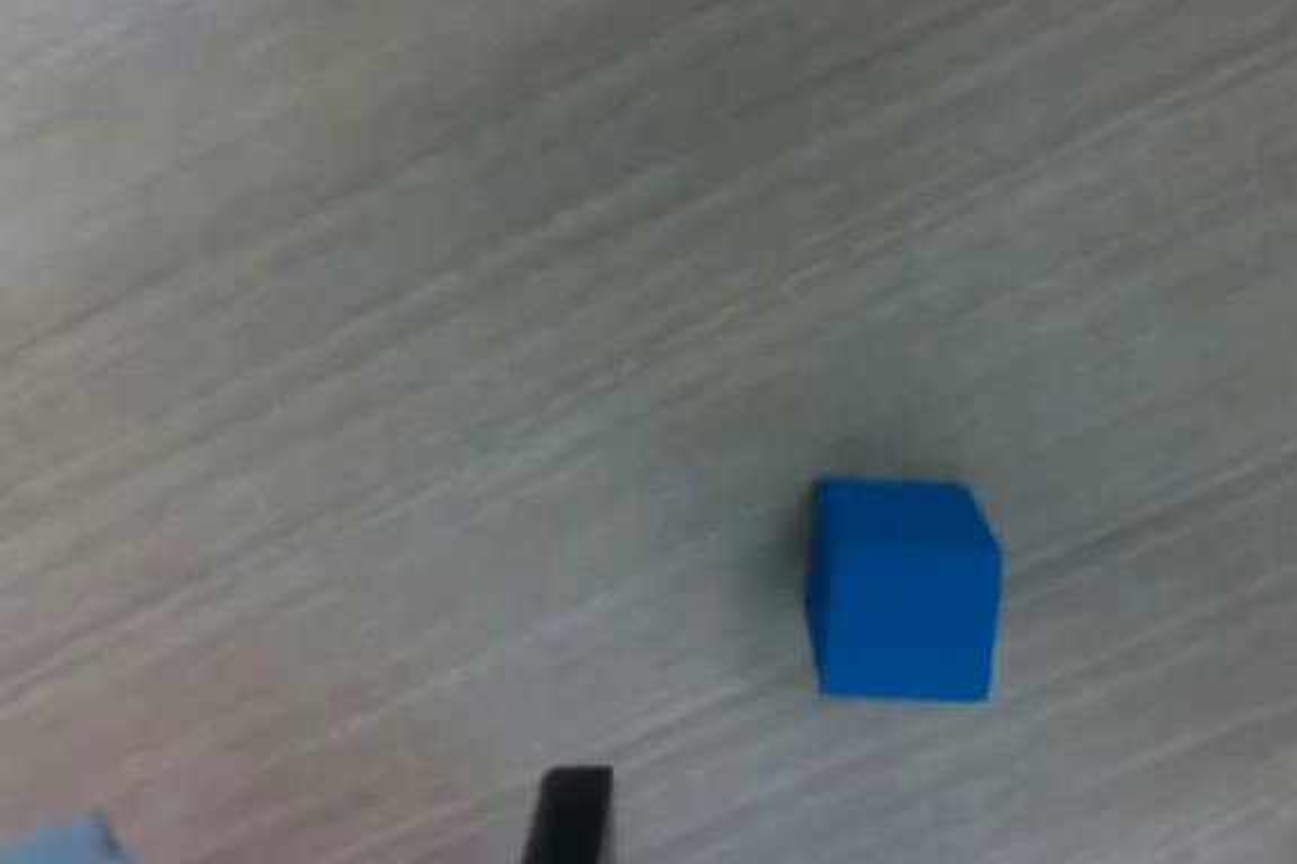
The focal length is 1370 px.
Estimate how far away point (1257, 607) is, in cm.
23.4
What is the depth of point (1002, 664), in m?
0.236
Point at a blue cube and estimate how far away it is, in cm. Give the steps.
Pixel: (905, 576)
Opposite edges: (900, 697), (909, 483)
Apparent size = √((909 - 900)² + (697 - 483)²) = 214 px
Actual size ≈ 3.4 cm
Depth = focal length · actual size / apparent size = 1370 · 3.4 / 214 = 21.8 cm
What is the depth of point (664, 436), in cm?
22.2
